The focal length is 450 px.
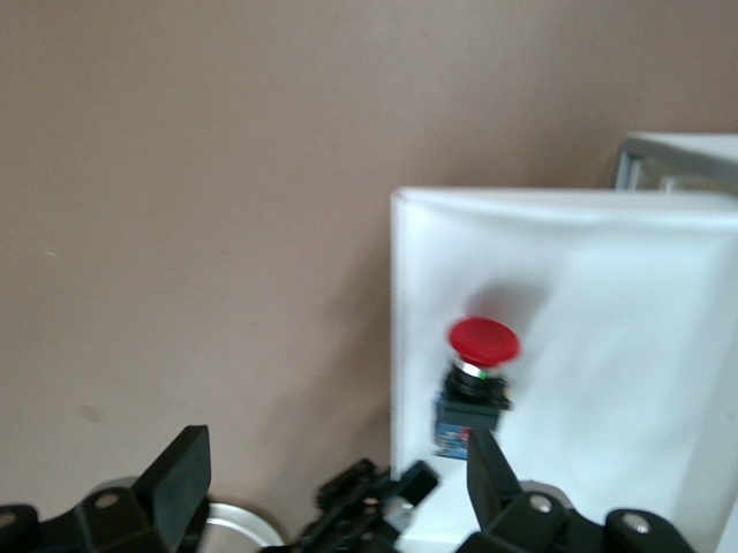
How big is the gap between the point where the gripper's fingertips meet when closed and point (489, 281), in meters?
0.120

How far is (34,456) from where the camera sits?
1.985 feet

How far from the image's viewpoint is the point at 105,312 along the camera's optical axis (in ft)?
1.586

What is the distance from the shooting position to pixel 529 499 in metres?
0.106

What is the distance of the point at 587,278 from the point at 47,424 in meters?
0.662

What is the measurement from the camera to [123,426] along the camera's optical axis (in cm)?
55.4

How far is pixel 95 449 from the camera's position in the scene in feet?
1.902

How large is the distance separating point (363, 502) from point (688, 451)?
219mm

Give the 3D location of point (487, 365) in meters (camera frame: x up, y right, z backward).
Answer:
(-0.047, 0.062, -0.239)

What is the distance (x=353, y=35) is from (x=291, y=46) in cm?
5.0

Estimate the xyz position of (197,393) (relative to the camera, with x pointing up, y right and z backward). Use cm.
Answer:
(-13.3, -20.0, -51.1)

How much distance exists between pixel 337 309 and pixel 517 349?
22.9 centimetres

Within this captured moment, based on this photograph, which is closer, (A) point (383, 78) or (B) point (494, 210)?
(B) point (494, 210)

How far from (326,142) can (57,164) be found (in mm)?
266

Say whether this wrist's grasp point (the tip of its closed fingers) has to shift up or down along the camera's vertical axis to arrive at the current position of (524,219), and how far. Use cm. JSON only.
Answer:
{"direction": "up", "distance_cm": 8.8}

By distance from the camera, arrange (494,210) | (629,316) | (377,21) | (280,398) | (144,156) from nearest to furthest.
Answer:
(494,210) < (629,316) < (377,21) < (144,156) < (280,398)

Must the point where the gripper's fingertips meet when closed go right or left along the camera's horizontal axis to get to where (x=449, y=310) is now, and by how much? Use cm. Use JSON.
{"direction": "right", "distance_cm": 5.4}

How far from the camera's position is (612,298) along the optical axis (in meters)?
0.233

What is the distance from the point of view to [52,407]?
560 mm

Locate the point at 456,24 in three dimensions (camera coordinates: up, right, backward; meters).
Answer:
(0.185, 0.061, -0.323)

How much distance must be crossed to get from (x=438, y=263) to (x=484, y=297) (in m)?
0.032

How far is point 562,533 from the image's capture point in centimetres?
9.7

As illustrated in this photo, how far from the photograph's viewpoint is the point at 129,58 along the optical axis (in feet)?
1.211

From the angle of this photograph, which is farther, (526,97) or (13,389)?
(13,389)

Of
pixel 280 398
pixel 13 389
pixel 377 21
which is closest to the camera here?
pixel 377 21

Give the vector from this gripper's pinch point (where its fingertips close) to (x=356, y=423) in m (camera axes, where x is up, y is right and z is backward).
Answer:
(-0.101, -0.006, -0.329)
